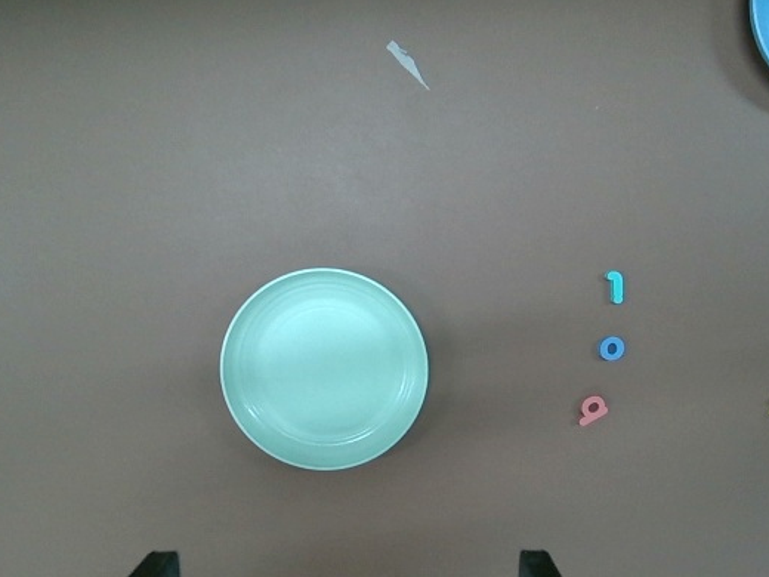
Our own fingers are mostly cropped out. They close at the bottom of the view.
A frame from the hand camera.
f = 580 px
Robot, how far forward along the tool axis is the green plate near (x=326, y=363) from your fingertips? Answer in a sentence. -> The remaining forward travel before the fingers are even with the green plate near (x=326, y=363) is 16.0 inches.
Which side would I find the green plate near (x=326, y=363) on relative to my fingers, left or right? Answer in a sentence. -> From the hand's current position, the green plate near (x=326, y=363) is to the left.
